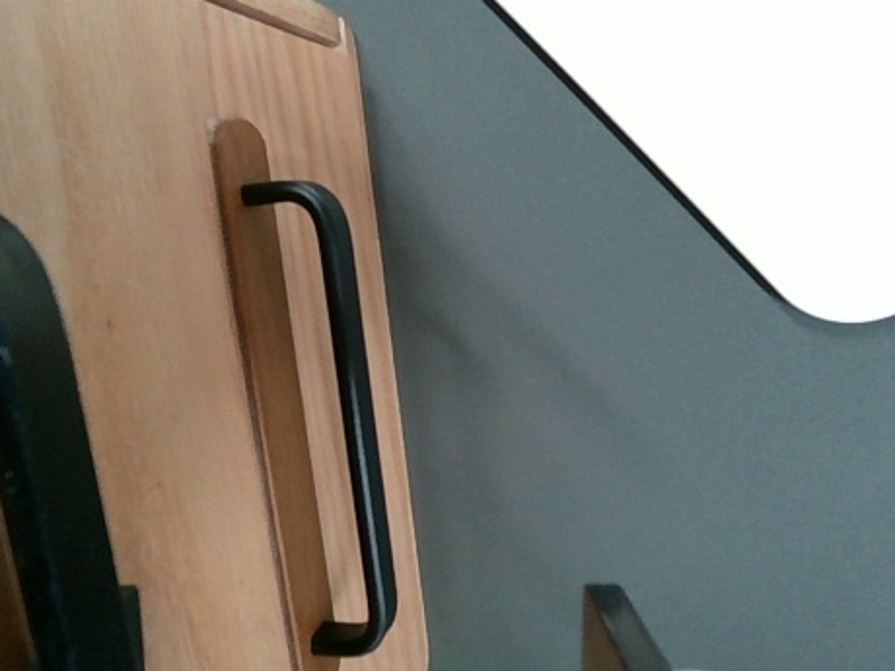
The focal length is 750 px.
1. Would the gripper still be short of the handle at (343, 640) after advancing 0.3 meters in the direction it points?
Nope.
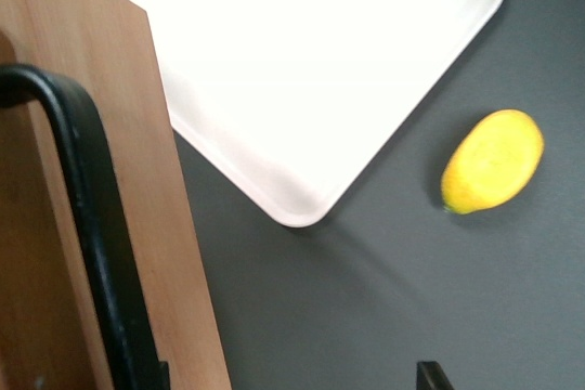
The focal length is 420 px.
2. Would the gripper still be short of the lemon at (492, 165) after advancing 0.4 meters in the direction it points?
Nope.
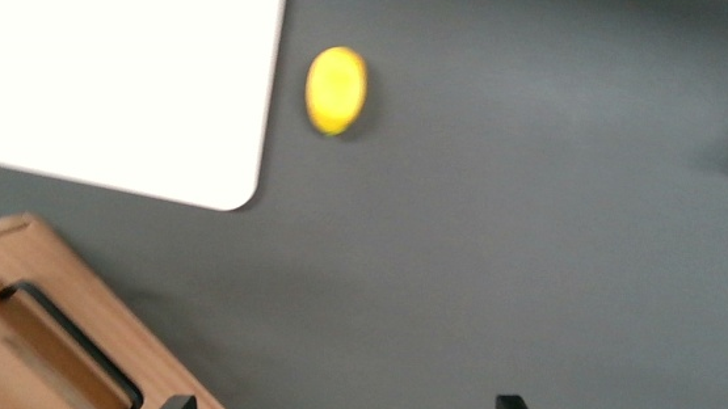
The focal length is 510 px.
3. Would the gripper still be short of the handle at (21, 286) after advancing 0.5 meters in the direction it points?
Nope.
